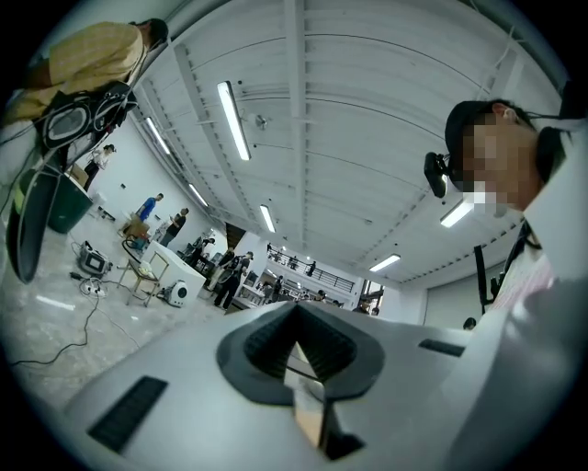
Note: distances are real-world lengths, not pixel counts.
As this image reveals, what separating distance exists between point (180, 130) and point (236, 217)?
2881 mm

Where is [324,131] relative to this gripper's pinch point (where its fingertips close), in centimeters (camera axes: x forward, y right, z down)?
(120.1, 34.5, -121.3)

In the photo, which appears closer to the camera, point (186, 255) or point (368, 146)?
point (368, 146)

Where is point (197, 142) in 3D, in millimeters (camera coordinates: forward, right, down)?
(2185, -1968, -1909)

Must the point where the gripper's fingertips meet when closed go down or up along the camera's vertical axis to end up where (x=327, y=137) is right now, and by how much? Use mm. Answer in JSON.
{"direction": "up", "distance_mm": 1167}

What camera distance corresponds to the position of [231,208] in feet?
13.440

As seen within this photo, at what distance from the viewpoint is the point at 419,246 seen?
2055 millimetres

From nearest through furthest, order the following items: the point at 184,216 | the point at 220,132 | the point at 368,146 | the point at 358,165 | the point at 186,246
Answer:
the point at 368,146, the point at 358,165, the point at 220,132, the point at 184,216, the point at 186,246

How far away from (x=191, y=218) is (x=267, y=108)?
13.786 feet

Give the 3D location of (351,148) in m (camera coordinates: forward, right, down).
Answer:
(1.356, 0.662, -0.983)

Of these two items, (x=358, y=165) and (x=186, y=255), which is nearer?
(x=358, y=165)

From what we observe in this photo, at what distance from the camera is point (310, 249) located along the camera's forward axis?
13.256ft

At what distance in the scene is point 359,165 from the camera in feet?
4.862

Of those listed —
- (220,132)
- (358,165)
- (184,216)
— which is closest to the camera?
(358,165)

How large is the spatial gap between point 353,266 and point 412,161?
323.7 centimetres

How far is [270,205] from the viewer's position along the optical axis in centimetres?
318.2

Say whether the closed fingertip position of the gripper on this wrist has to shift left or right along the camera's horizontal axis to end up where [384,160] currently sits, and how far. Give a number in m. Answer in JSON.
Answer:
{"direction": "right", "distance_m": 1.020}

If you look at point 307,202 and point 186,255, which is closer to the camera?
point 307,202

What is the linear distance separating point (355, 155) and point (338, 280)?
3.957 meters

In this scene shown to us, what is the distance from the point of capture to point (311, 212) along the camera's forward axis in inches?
106.87

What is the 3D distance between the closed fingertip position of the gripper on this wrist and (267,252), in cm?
457.1

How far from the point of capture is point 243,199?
11.084ft

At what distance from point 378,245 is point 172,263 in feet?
12.485

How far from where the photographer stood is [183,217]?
3106 millimetres

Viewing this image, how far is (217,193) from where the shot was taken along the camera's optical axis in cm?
379.5

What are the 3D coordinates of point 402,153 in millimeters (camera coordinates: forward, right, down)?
(1102, 1154, -862)

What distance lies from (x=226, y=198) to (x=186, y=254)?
210.1 centimetres
